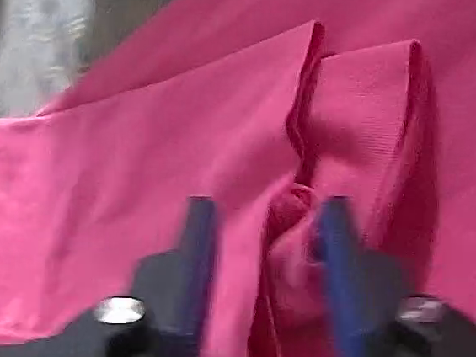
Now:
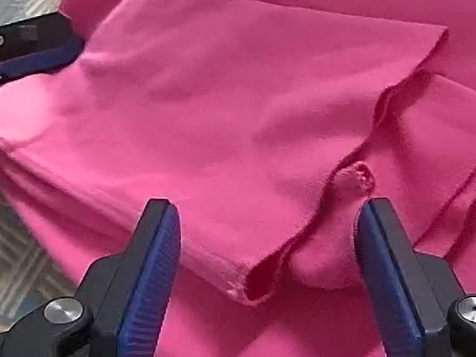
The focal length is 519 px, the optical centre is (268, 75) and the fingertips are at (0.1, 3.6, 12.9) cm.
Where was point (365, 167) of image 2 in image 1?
[297, 188]
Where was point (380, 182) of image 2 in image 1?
[322, 190]
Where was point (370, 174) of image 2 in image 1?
[304, 192]
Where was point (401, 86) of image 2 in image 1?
[300, 98]
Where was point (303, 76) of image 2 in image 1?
[216, 135]
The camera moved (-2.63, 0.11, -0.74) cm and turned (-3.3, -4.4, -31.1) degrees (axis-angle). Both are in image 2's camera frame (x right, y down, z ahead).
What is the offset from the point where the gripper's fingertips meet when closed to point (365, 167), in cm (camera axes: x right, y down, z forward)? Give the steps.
In image 1: (297, 188)
Lens distortion: small
Corrected for the turn = (297, 188) rotated by (3.3, 4.4, 31.1) degrees = (280, 168)
Shift in x = 280 - 365 = -85 px
Pixels from centre = 280 - 268 = 12 px
Depth = (focal length * move right - pixels from centre * move ahead) / shift = (519 * (-2.63) - 12 * (-0.74)) / (-85) = (-1364.97 - (-8.88)) / (-85) = -1356.09 / (-85) = 16.0 cm
Right of the camera = (x - centre x) * depth / focal length = (365 - 268) * 16.0 / 519 = 3.0 cm
Down from the camera = (y - centre y) * depth / focal length = (167 - 75) * 16.0 / 519 = 2.8 cm
From the fingertips = (right, down, depth) - fingertips = (3.0, 2.8, 16.0) - (0.1, 3.6, 12.9) = (2.9, -0.8, 3.1) cm
Between the fingers? no
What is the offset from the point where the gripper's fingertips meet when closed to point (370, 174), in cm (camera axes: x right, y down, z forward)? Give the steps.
In image 1: (304, 192)
Lens distortion: small
Corrected for the turn = (304, 192) rotated by (3.3, 4.4, 31.1) degrees = (284, 175)
Shift in x = 284 - 370 = -86 px
Pixels from centre = 284 - 268 = 16 px
Depth = (focal length * move right - pixels from centre * move ahead) / shift = (519 * (-2.63) - 16 * (-0.74)) / (-86) = (-1364.97 - (-11.84)) / (-86) = -1353.13 / (-86) = 15.7 cm
Right of the camera ~ 3.2 cm
Down from the camera ~ 3.1 cm
From the fingertips = (right, down, depth) - fingertips = (3.2, 3.1, 15.7) - (0.1, 3.6, 12.9) = (3.1, -0.5, 2.8) cm
Between the fingers? no
